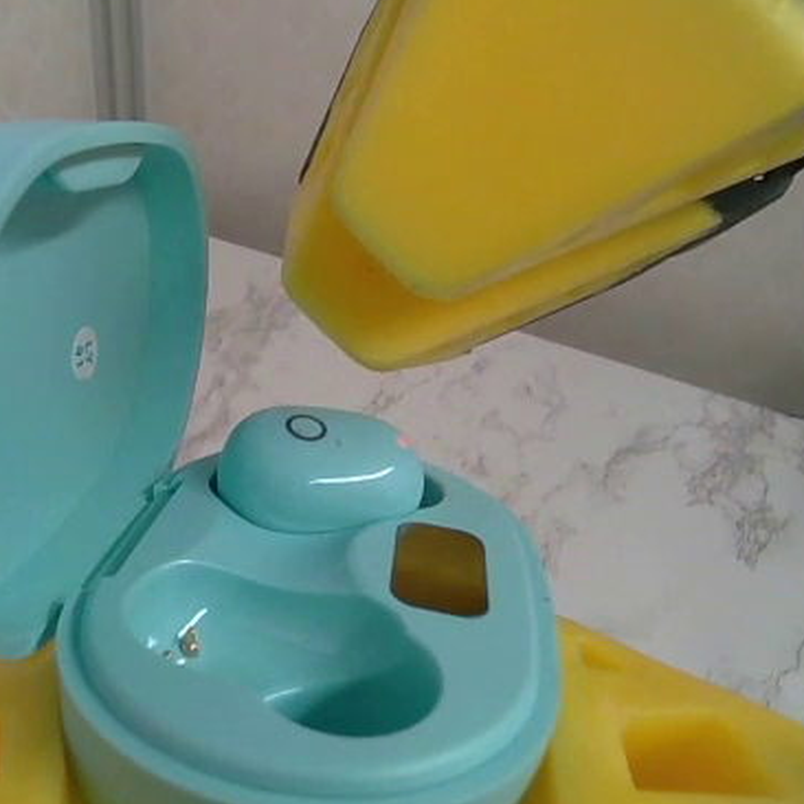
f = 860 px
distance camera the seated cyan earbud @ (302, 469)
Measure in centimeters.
The depth is 8.7 centimeters.

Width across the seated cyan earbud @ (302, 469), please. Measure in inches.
Around 0.9 inches, I'd say.

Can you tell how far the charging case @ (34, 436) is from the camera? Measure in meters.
Approximately 0.079 meters.

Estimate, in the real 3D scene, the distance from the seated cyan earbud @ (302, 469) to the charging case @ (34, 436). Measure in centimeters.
About 2.6 centimeters.

